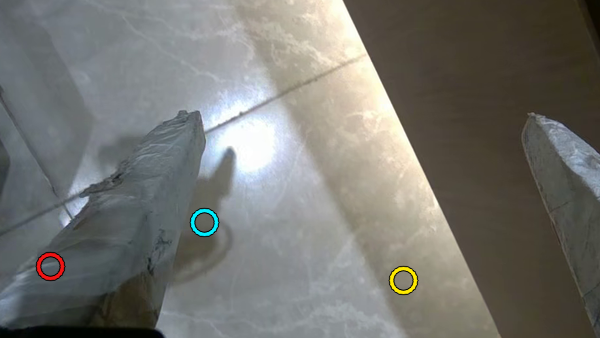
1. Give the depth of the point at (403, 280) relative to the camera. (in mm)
715
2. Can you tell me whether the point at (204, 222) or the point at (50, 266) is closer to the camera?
point at (50, 266)
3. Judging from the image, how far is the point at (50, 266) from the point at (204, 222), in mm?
578
